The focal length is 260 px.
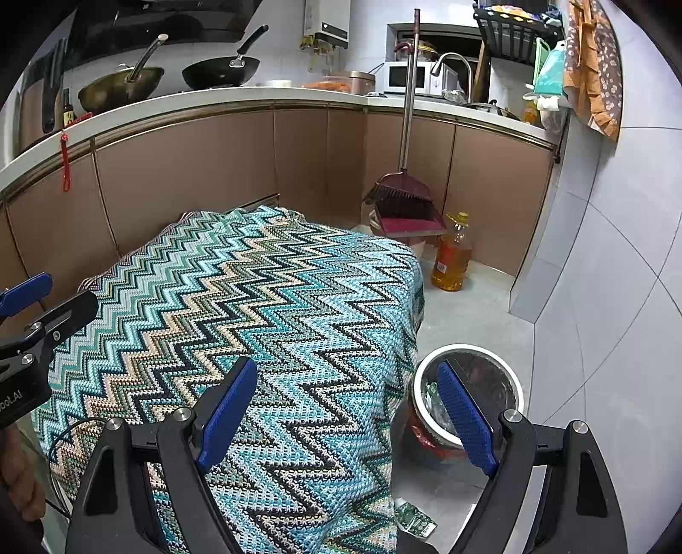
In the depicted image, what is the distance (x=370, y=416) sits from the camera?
0.226 metres

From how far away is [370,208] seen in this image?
1394 mm

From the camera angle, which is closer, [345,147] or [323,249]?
[323,249]

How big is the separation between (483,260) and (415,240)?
0.444 m

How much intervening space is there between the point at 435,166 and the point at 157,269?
114.4 cm

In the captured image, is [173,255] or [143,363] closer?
[143,363]

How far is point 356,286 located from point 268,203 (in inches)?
25.07

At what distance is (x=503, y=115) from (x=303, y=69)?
4.077 feet

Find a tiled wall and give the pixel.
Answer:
(617, 277)

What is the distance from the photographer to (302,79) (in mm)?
1276

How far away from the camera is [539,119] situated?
0.895 metres

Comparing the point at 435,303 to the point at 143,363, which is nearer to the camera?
the point at 143,363

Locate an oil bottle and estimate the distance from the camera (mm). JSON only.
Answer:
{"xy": [451, 255], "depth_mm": 1056}

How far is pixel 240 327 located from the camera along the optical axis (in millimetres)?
296

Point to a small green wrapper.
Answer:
[413,517]

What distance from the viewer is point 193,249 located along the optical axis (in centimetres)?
45.0

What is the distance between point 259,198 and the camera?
80.7cm

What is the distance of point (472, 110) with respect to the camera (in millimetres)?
820

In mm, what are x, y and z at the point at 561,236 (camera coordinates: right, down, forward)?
(813, -204, 735)

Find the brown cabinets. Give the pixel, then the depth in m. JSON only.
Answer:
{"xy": [192, 170], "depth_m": 0.556}

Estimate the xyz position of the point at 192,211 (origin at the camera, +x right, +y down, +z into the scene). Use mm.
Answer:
(-424, -216, 607)
